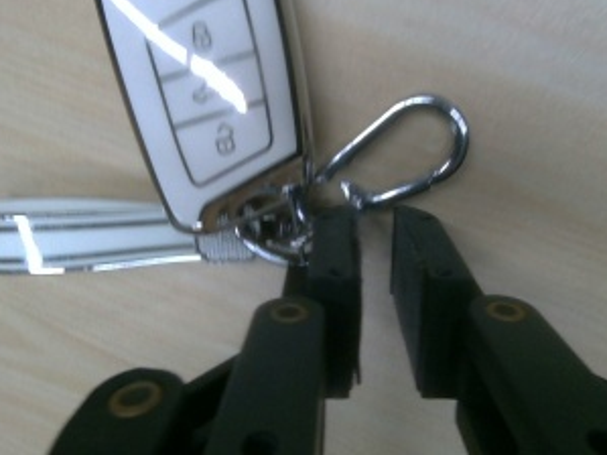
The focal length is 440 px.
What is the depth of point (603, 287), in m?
0.11
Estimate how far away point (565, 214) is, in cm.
11.0
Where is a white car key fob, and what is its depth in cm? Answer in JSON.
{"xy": [204, 90], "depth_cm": 9.7}
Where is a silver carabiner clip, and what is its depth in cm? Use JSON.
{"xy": [411, 151], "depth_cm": 11.3}
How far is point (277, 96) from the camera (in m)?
0.10
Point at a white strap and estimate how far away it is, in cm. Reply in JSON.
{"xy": [65, 234], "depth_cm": 12.4}
